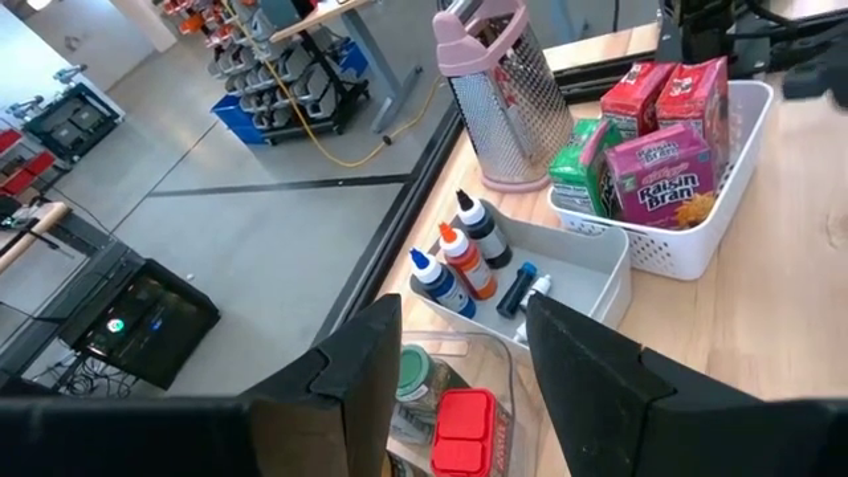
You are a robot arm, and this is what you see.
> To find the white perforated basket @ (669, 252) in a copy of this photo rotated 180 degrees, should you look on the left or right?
Left
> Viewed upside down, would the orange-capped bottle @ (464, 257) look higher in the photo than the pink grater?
Yes
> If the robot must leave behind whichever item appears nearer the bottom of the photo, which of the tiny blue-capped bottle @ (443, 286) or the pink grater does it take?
The pink grater
